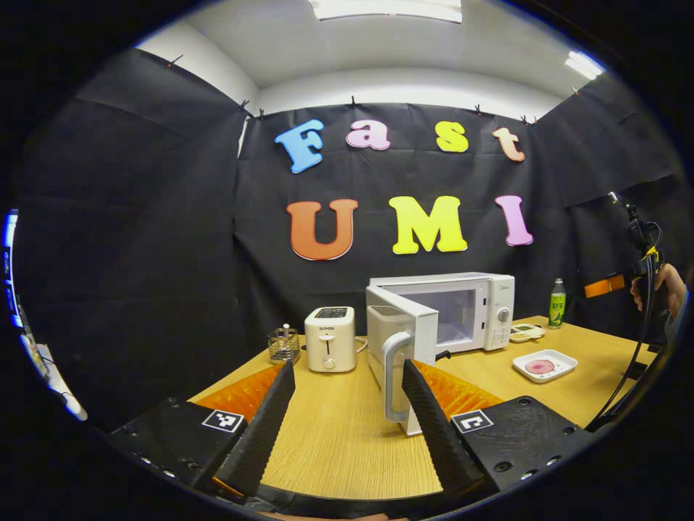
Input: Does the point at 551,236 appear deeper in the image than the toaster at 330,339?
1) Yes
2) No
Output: 1) Yes
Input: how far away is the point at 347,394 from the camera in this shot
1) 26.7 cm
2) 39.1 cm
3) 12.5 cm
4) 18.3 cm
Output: 2) 39.1 cm
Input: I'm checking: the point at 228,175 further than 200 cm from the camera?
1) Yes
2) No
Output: 2) No
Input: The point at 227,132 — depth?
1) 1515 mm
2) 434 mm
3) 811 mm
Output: 3) 811 mm
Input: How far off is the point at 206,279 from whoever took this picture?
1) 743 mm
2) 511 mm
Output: 1) 743 mm
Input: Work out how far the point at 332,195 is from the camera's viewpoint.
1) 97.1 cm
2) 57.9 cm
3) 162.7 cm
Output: 1) 97.1 cm
